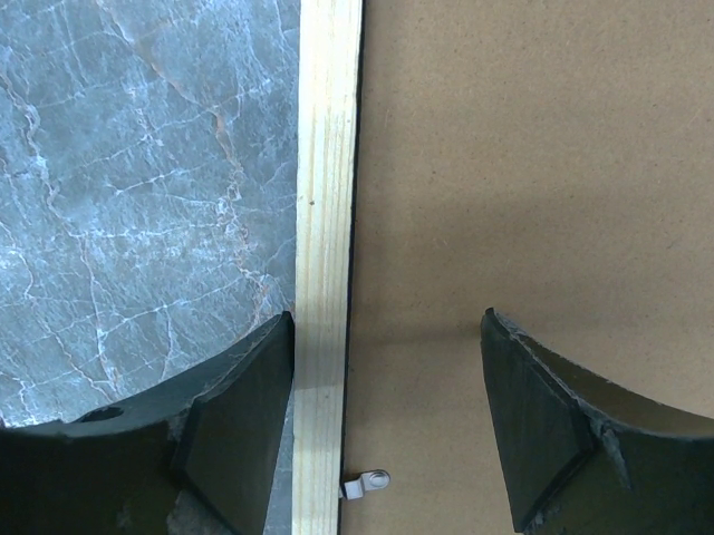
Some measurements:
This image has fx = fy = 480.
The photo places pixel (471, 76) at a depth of 135 mm.
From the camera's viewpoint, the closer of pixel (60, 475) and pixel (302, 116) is pixel (60, 475).
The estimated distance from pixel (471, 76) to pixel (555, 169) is 38 mm.
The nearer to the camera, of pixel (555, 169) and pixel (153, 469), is pixel (153, 469).
